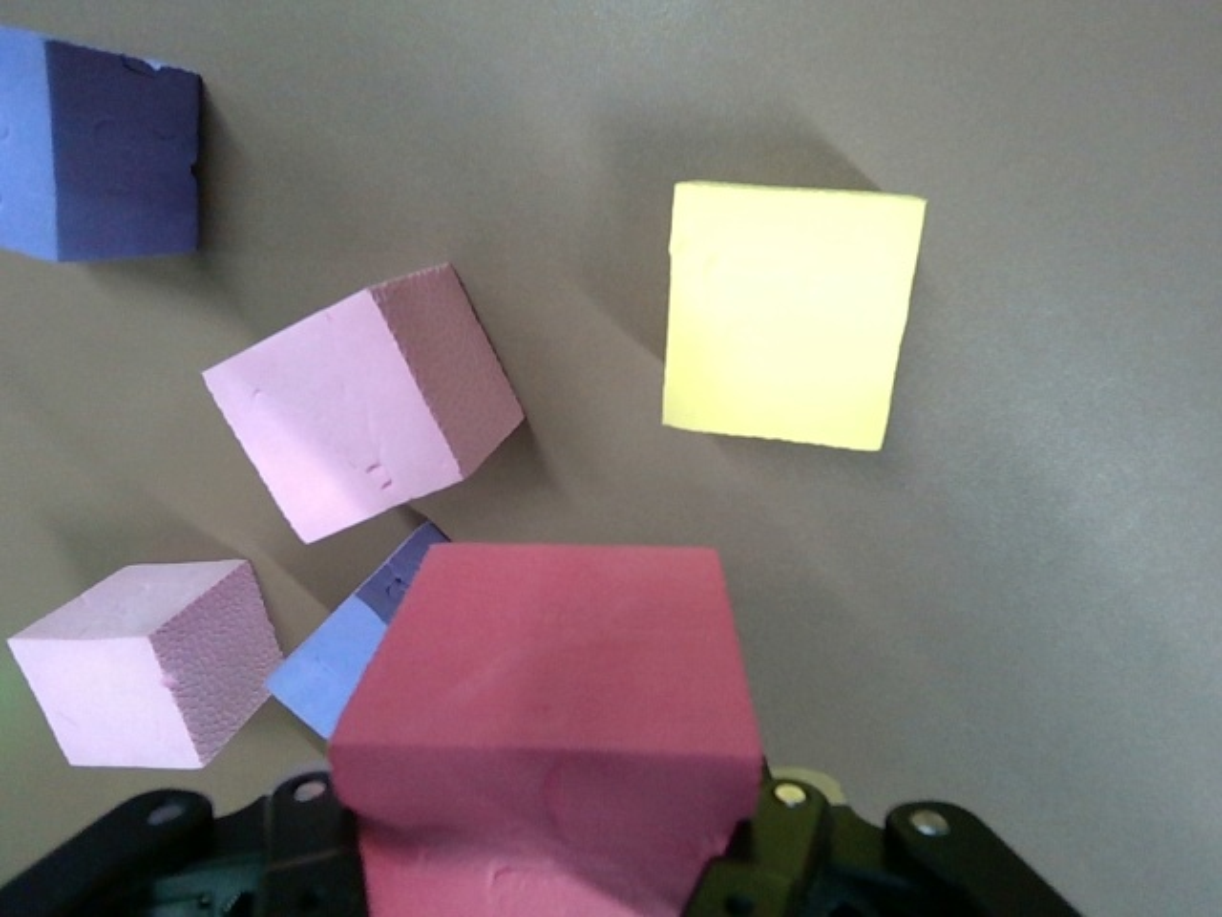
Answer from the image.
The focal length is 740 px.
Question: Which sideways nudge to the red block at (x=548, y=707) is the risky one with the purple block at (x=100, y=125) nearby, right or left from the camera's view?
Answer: left

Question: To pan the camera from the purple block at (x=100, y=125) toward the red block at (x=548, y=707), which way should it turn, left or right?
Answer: right

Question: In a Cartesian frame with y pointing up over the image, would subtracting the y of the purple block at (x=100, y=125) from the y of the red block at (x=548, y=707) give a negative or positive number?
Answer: negative

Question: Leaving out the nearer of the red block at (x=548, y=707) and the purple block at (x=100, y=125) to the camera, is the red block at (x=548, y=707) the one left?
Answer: no

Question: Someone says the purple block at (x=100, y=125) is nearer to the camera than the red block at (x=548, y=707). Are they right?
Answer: no

